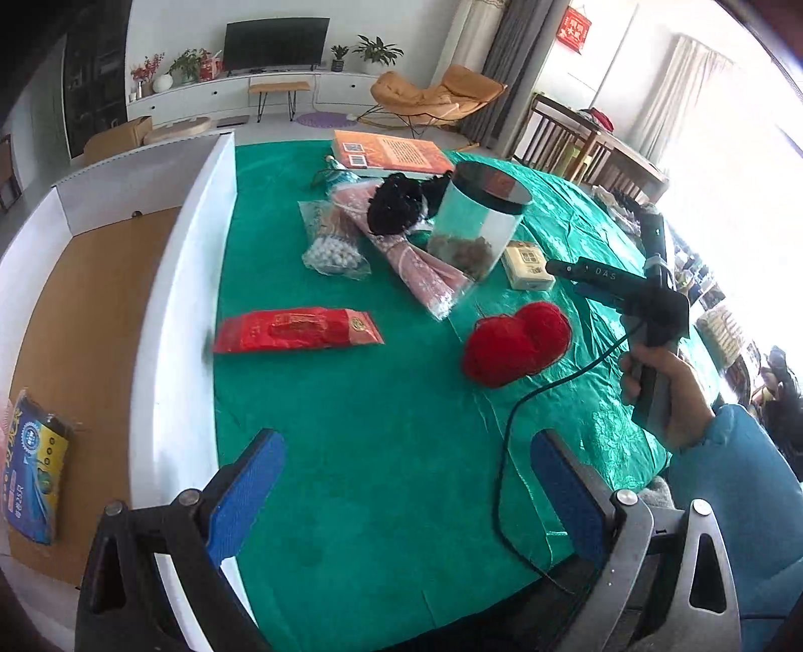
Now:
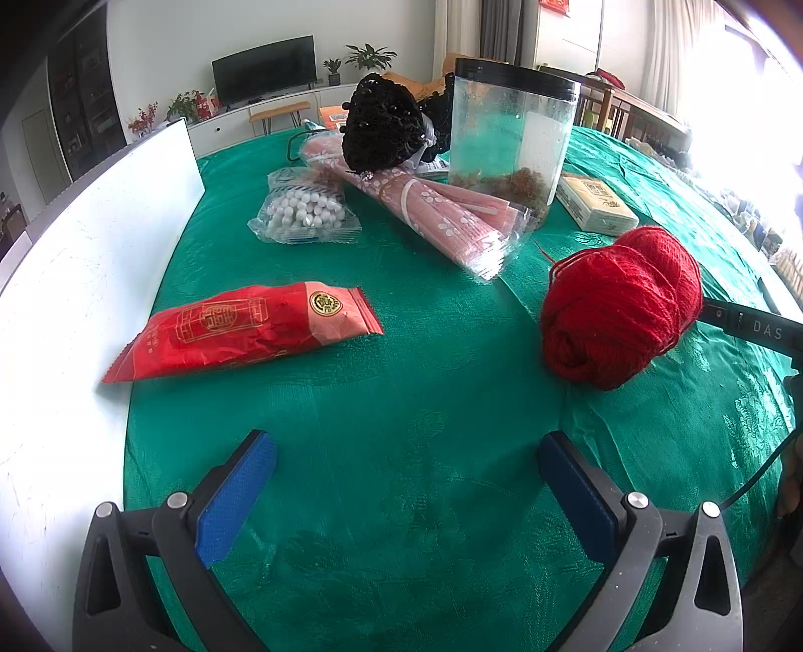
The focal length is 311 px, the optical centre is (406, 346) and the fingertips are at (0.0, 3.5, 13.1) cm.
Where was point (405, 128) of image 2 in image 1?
[410, 211]
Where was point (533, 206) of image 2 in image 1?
[480, 270]
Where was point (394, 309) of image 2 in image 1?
[386, 329]
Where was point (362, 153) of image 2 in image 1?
[380, 224]
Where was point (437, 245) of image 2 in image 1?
[416, 294]
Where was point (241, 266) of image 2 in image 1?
[287, 279]
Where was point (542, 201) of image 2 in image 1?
[486, 268]
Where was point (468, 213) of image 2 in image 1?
[437, 277]
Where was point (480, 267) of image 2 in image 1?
[437, 311]
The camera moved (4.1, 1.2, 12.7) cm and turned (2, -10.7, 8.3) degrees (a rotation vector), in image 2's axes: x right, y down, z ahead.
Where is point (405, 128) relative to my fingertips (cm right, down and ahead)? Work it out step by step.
In image 1: (410, 211)
Lens distortion: too large to triangulate
Depth by eye: about 16.7 cm
Right of the camera: about -0.1 cm
Down from the camera: about -14.3 cm
From the fingertips = (right, down, depth) - fingertips = (-0.1, -14.3, 16.7) - (0.0, 3.5, 13.1) = (-0.1, -17.8, 3.6) cm
Between the fingers? no
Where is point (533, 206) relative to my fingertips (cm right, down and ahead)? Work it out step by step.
In image 1: (480, 270)
Lens distortion: too large to triangulate
Depth by eye: about 19.1 cm
Right of the camera: about 9.0 cm
Down from the camera: about -9.9 cm
From the fingertips = (right, down, depth) - fingertips = (9.0, -9.9, 19.1) - (0.0, 3.5, 13.1) = (9.0, -13.4, 6.0) cm
Between the fingers? no
